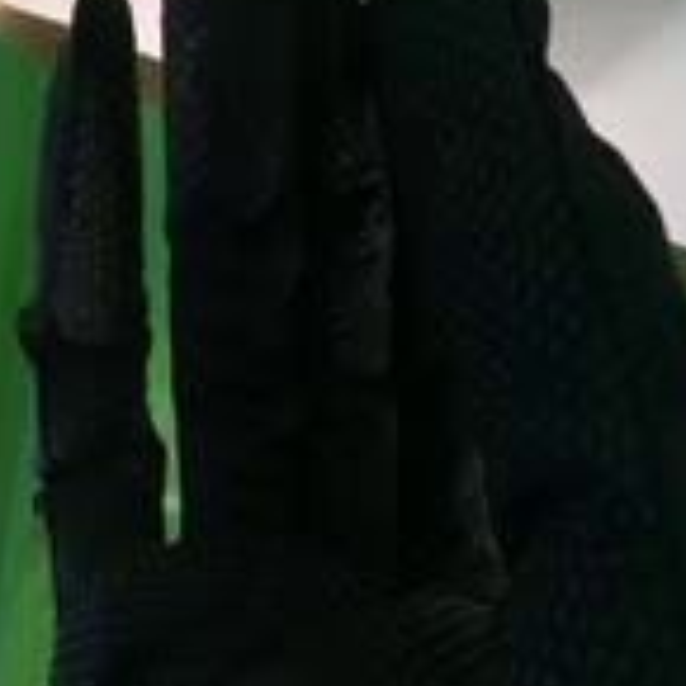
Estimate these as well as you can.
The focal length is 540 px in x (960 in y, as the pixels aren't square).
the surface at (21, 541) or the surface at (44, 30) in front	The surface at (44, 30)
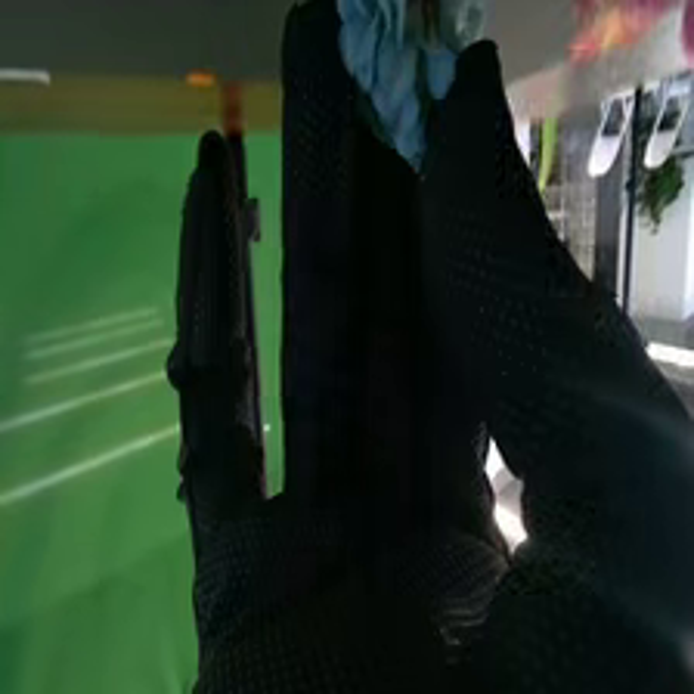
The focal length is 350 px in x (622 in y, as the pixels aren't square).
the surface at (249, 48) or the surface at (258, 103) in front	The surface at (249, 48)
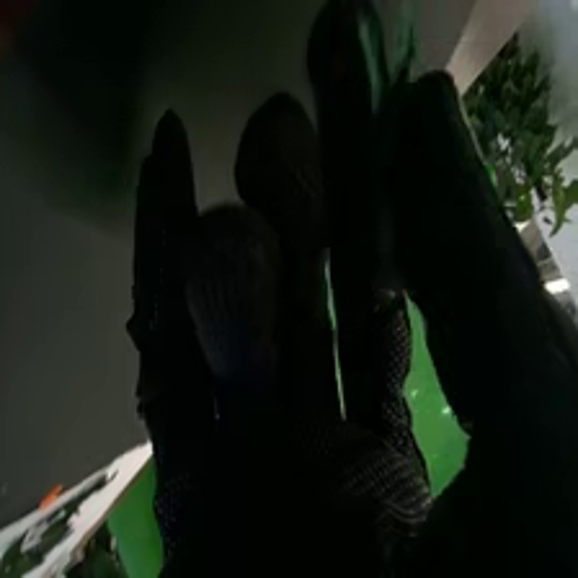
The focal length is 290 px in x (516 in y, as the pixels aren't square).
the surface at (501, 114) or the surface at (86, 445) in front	The surface at (86, 445)
